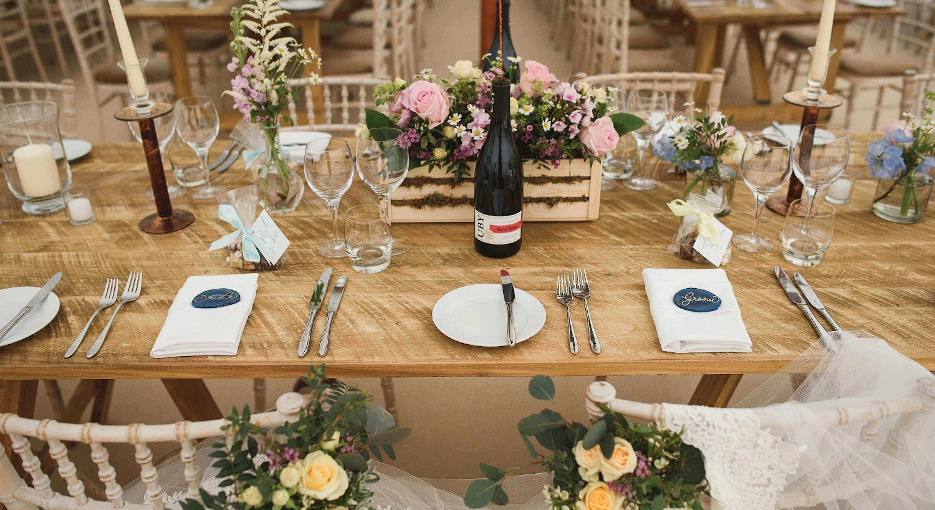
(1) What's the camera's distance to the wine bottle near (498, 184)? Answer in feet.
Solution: 5.2
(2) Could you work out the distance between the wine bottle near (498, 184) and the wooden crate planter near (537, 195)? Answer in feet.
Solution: 0.5
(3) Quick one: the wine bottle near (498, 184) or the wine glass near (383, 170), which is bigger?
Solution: wine bottle
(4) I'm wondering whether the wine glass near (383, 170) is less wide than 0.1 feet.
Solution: No
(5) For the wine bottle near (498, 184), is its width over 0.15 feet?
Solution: Yes
